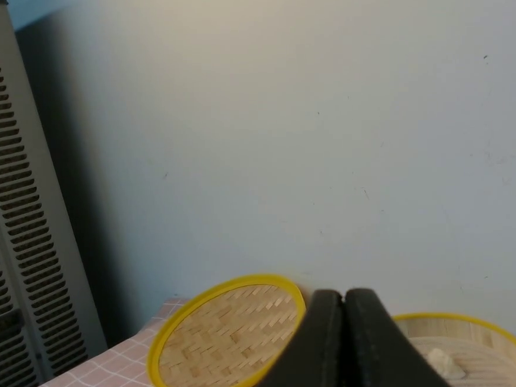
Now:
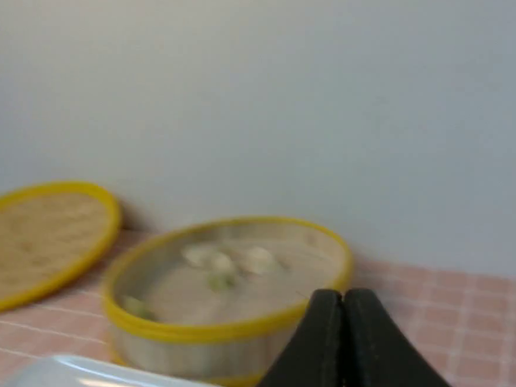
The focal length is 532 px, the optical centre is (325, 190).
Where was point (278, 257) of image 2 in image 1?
[457, 360]
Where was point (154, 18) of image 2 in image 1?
[332, 136]
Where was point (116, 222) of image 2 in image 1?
[305, 316]
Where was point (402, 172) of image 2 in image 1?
out of view
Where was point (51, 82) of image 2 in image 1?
[251, 193]
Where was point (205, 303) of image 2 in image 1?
out of view
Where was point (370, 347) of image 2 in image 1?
on the gripper
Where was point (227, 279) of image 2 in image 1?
hidden
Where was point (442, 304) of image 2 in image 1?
out of view
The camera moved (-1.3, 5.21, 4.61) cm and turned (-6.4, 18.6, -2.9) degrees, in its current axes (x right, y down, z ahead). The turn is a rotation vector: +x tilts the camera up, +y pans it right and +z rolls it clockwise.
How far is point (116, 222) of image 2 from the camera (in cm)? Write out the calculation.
Match in image 1: (305, 316)
Lens distortion: small
With the camera's turn undone = (305, 316) rotated by (6.4, -18.6, 2.9) degrees = (120, 255)
Parallax in y = 255 - 222 = 33 px
Pixels from centre = 255 - 190 = 65 px
Depth = (focal length * move down - pixels from centre * move ahead) / parallax = (532 * 5.21 - 65 * 4.61) / 33 = (2771.72 - 299.65) / 33 = 2472.07 / 33 = 74.9 cm
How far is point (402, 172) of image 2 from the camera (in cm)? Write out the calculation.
Match in image 1: out of view, so can't triangulate
Depth by eye: about 65.7 cm
